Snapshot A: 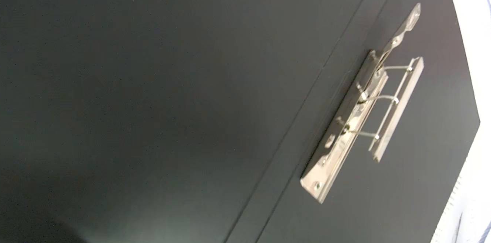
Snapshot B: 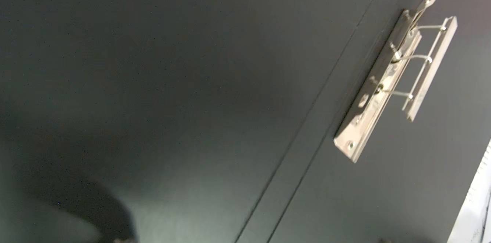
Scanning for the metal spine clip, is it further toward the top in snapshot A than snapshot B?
No.

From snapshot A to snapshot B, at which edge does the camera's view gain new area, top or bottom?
Bottom.

